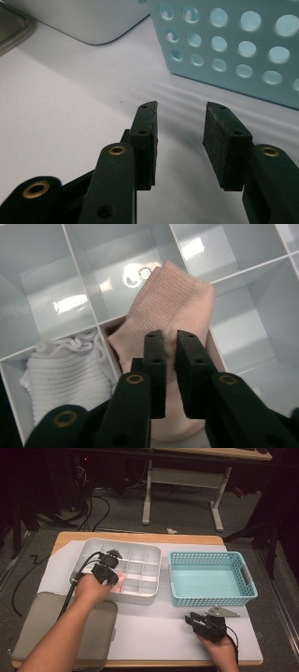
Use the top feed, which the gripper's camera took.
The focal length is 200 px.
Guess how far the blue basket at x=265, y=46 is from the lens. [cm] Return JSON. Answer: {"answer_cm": 9.2}
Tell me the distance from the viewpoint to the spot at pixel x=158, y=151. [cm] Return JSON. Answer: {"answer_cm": 12.3}
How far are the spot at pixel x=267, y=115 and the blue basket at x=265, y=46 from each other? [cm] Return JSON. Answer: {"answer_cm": 4.4}
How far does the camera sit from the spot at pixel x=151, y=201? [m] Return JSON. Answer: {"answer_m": 0.108}
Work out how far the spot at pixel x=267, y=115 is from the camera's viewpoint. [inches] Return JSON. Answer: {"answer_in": 4.6}
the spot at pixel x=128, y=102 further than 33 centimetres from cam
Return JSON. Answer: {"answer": false}
